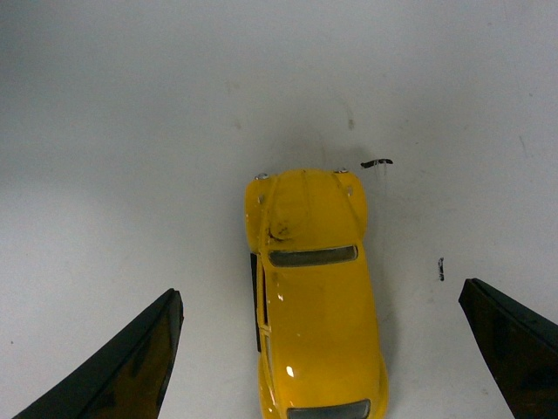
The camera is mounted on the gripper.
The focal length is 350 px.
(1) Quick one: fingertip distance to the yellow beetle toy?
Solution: 1.0 cm
